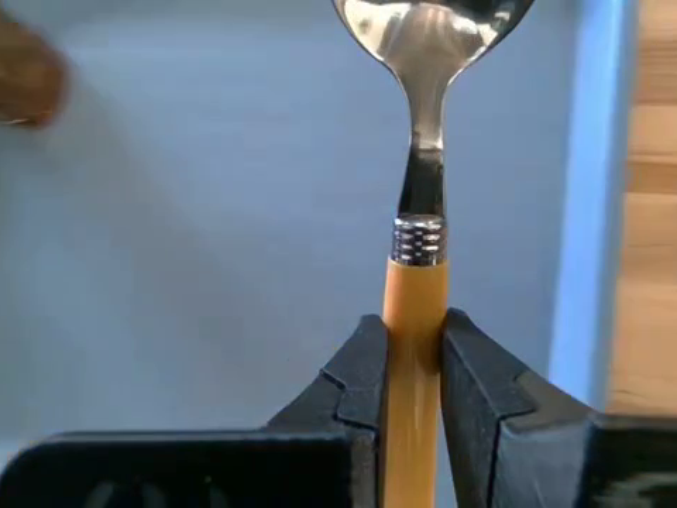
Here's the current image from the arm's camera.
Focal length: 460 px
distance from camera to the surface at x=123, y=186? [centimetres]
30.3 centimetres
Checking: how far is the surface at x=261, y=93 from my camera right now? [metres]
0.278 metres
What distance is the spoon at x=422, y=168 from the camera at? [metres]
0.093 metres
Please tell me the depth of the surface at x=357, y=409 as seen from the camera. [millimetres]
63 millimetres
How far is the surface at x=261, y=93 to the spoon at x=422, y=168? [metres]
0.211 metres
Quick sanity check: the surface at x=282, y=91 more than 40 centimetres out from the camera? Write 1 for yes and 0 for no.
0
